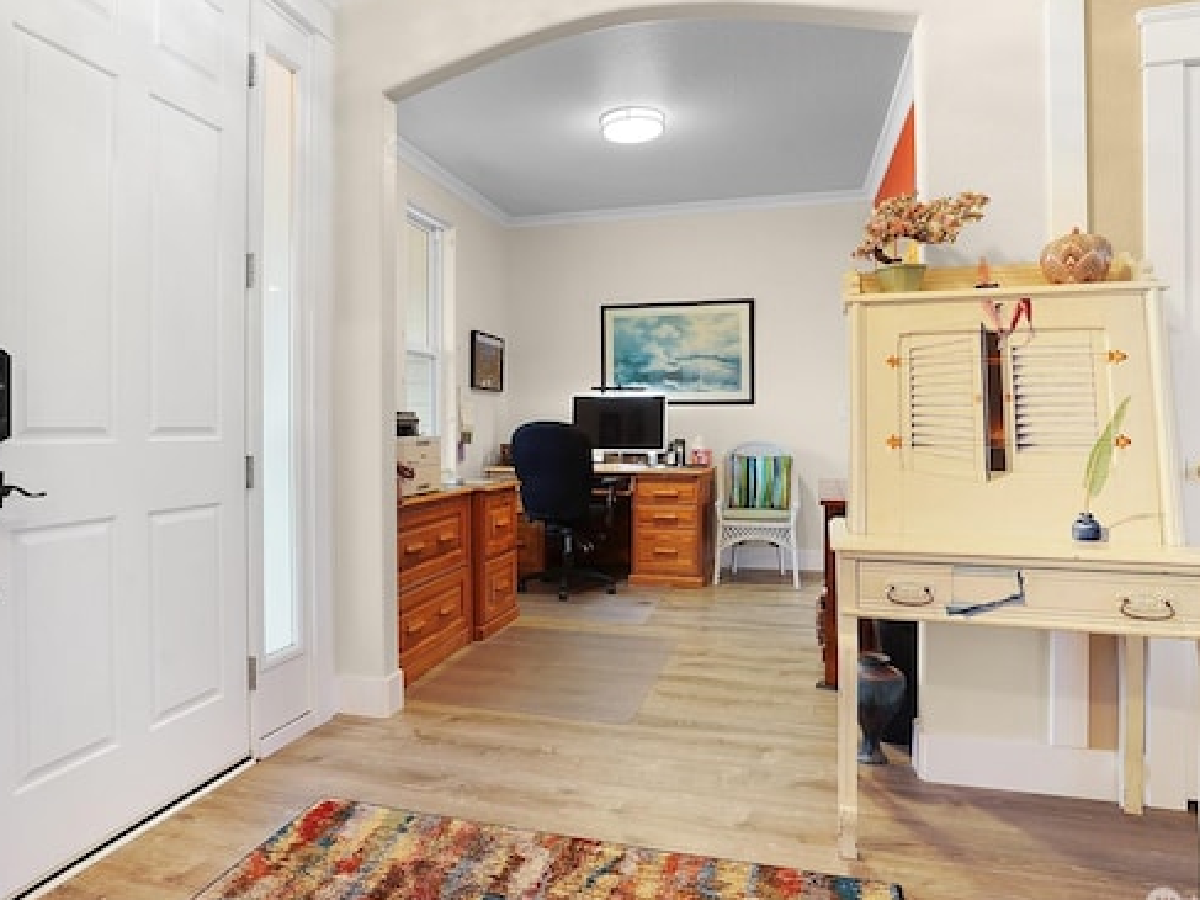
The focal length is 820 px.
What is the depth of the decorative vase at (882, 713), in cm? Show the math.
Edges: (881, 653), (881, 765)
Physical span ≈ 33.7 cm
Span in the image = 765 - 653 = 112 px
Distance = focal length * physical span / span in the image = 820 * 33.7 / 112 = 246.7 cm
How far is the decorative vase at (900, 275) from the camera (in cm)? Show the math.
Edges: (874, 277), (925, 277)
Physical span ≈ 13.8 cm
Span in the image = 925 - 874 = 51 px
Distance = focal length * physical span / span in the image = 820 * 13.8 / 51 = 221.9 cm
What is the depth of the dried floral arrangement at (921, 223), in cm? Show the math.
Edges: (860, 237), (989, 205)
Physical span ≈ 35.0 cm
Span in the image = sqrt((989 - 860)^2 + (237 - 205)^2) = 133 px
Distance = focal length * physical span / span in the image = 820 * 35.0 / 133 = 215.8 cm
